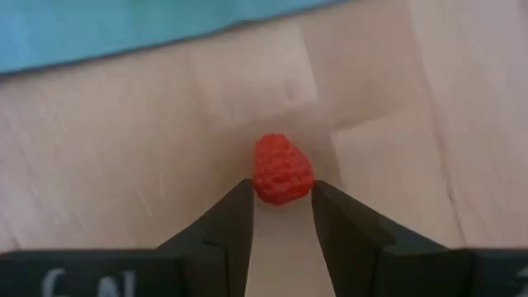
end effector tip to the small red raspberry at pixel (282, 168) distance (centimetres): 1.1
